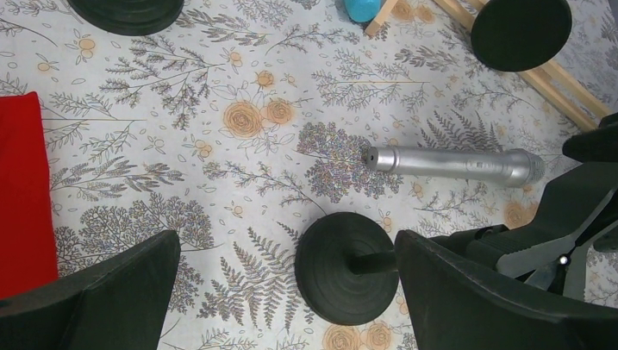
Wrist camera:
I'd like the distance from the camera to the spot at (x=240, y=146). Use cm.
approx. 36.2cm
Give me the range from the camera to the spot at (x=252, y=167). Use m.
approx. 0.361m
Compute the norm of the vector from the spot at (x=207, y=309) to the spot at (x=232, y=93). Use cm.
approx. 20.9cm
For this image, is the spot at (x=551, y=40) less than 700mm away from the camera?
yep
